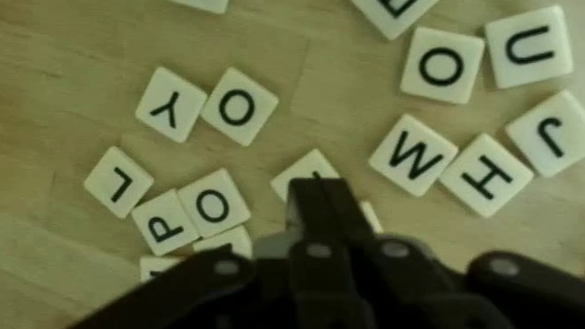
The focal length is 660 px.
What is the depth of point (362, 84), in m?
0.195
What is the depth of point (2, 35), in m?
0.224
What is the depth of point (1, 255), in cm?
25.0
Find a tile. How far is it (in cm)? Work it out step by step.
Pixel: (555, 134)
Endpoints: (537, 105), (574, 162)
Size in the image = √((574 - 537)² + (162 - 105)²) = 68 px
Physical size ≈ 1.9 cm
Distance from the camera = focal length × physical size / size in the image = 660 × 1.9 / 68 = 18.4 cm
